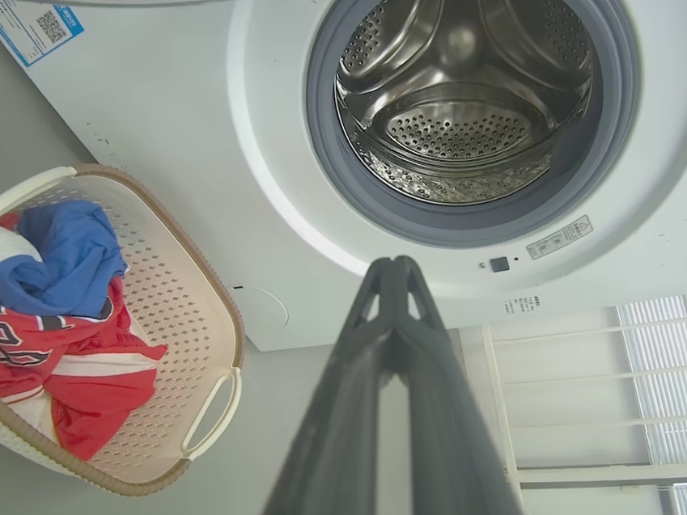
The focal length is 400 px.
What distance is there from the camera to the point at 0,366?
0.363 meters

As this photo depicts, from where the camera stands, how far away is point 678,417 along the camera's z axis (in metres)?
1.514

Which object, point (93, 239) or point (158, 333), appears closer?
point (93, 239)

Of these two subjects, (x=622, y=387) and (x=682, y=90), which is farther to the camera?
(x=622, y=387)

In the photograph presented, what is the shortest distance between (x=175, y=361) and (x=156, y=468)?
15.6 cm

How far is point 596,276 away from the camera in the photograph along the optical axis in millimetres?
470

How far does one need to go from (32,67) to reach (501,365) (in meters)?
2.079

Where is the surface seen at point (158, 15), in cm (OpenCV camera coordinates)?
(-18.3, -24.0, 40.6)

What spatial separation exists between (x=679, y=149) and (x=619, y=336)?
172.4 cm

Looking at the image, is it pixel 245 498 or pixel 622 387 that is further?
pixel 622 387

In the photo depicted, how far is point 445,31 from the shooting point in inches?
26.78

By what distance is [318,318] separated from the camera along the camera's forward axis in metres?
0.654

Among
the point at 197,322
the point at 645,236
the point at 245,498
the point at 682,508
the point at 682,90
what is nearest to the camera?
the point at 682,90

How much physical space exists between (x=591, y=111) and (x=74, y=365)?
614 mm

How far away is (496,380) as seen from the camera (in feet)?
6.576

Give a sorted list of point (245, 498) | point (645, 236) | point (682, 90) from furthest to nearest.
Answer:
point (245, 498)
point (645, 236)
point (682, 90)

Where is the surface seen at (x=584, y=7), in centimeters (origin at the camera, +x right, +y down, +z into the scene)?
(21.4, -22.5, 31.7)

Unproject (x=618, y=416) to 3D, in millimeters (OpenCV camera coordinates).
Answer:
(1247, 734, 1650)

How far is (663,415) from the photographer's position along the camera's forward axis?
1570 millimetres

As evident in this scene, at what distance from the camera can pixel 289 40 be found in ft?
1.339

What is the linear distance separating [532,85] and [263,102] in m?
0.512

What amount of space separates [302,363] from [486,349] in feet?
4.780

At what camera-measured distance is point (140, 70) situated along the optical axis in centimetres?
45.2
